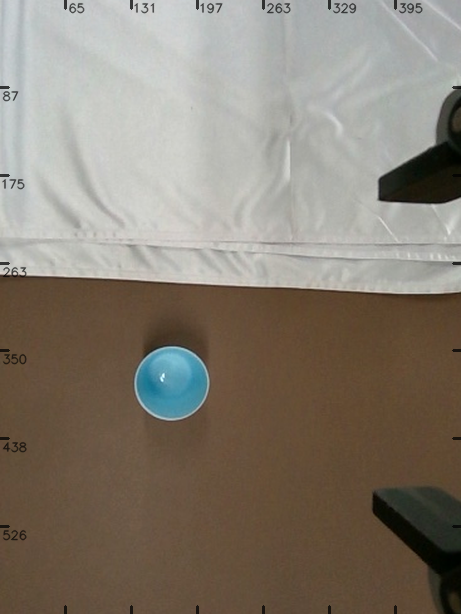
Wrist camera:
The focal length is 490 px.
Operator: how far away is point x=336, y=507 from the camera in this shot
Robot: 605 millimetres
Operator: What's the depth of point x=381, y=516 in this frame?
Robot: 144 millimetres
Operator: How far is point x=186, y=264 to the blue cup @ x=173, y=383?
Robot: 143 millimetres
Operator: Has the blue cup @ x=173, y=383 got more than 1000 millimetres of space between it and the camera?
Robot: no
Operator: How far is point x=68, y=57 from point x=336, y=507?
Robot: 636 millimetres
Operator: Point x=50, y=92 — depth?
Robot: 567 millimetres
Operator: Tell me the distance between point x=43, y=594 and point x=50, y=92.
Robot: 587 millimetres
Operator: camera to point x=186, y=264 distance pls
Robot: 585 millimetres
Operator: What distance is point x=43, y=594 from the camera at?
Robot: 551 millimetres
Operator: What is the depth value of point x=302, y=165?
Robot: 608 millimetres
